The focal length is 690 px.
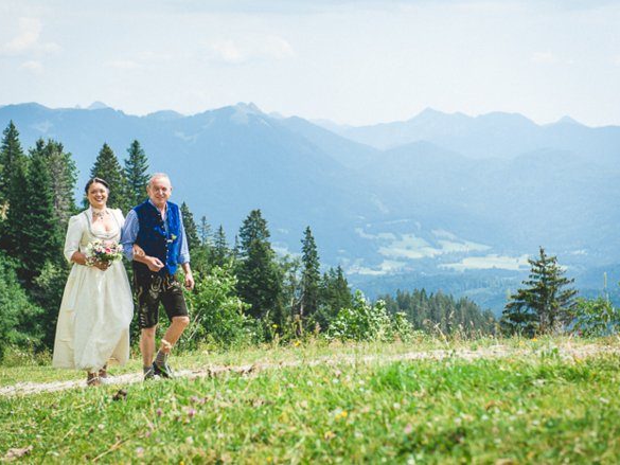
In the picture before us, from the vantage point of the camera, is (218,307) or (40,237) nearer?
(218,307)

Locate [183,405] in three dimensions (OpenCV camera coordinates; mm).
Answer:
(-1316, 1803, 7186)

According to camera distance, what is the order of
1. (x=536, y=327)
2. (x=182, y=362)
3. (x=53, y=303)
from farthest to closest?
(x=53, y=303), (x=536, y=327), (x=182, y=362)

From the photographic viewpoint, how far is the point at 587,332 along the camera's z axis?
14.3 m

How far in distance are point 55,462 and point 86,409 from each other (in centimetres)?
130

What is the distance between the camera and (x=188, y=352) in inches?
622

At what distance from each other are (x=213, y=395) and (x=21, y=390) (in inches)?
264

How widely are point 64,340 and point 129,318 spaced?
3.52ft

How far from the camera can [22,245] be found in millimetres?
70539

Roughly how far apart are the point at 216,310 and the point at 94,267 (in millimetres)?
22918

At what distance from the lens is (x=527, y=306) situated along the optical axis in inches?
2702

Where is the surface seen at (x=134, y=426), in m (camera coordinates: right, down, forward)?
(-1.76, 1.94, 6.90)

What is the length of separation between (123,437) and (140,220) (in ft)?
13.0

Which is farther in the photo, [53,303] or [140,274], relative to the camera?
[53,303]

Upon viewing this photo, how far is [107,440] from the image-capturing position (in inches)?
268

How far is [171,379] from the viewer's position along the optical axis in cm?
870

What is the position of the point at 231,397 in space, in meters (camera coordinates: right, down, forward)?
(-0.80, 1.69, 7.05)

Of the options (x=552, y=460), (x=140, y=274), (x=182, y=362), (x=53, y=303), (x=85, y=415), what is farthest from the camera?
(x=53, y=303)

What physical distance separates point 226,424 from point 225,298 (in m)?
27.1

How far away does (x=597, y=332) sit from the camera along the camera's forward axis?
15.6 m

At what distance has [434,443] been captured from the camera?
508 cm

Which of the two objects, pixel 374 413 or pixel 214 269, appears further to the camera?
pixel 214 269

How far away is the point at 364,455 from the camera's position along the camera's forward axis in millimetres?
5176
